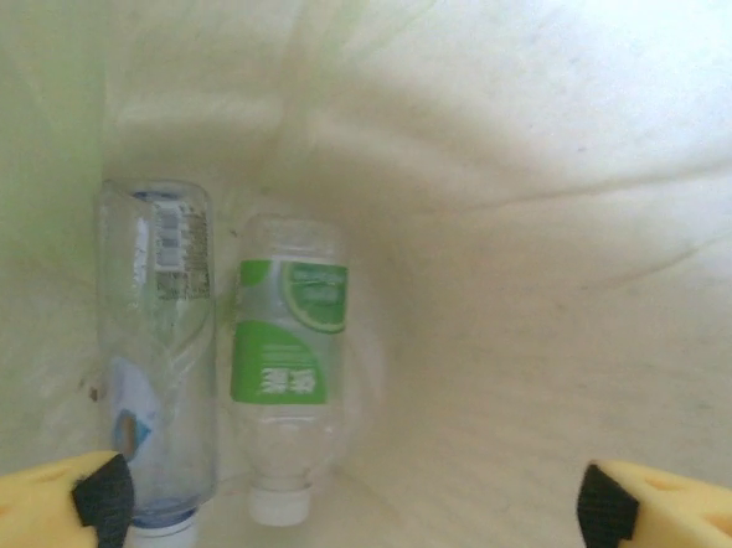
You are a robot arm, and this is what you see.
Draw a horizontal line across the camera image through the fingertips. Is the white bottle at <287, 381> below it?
no
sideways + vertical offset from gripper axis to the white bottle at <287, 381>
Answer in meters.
0.034 meters to the left / 0.072 meters down
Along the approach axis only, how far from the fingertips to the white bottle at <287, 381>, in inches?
about 5.3 inches
